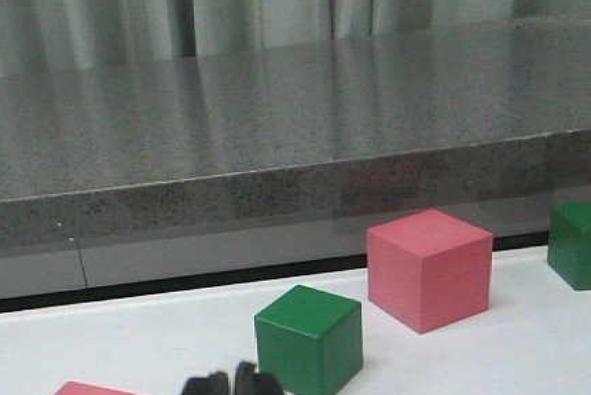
(1) The pink cube at <428, 258> — how wide is it in reality? Write numbers in words.
Solution: Eight centimetres
